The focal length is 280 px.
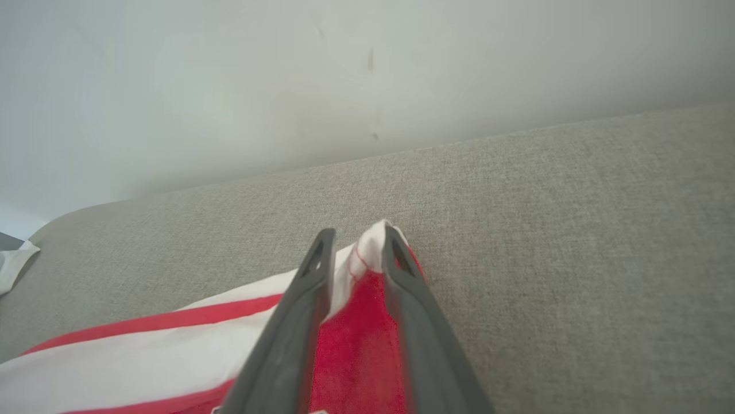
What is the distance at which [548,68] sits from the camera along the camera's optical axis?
23.5cm

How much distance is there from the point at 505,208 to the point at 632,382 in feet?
0.247

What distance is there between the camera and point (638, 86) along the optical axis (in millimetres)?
231

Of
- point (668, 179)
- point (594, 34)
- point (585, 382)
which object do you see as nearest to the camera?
point (585, 382)

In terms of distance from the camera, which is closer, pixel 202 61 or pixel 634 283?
pixel 634 283

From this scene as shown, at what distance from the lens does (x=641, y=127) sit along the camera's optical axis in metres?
0.136

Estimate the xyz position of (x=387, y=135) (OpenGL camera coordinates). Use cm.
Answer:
(2.1, 10.8, -32.4)

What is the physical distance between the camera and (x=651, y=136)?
128 mm

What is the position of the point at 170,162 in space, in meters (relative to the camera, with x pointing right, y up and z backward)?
(-0.313, 0.105, -0.433)

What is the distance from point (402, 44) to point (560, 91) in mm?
149

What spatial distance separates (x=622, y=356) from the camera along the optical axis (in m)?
0.082

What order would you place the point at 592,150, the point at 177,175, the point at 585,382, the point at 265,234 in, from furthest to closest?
1. the point at 177,175
2. the point at 265,234
3. the point at 592,150
4. the point at 585,382

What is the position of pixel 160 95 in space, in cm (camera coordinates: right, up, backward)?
(-25.4, 16.3, -33.1)

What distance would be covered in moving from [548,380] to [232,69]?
1.162 ft

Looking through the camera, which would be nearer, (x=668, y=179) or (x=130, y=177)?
(x=668, y=179)

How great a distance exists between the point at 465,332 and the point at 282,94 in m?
0.302

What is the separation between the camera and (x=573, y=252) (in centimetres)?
10.5

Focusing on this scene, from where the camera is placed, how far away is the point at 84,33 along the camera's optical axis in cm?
27.4

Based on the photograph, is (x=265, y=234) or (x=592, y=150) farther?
(x=265, y=234)

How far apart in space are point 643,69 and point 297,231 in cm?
30.6

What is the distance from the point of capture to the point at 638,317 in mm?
86

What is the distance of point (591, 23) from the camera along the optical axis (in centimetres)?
20.2

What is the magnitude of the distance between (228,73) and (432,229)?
0.289m
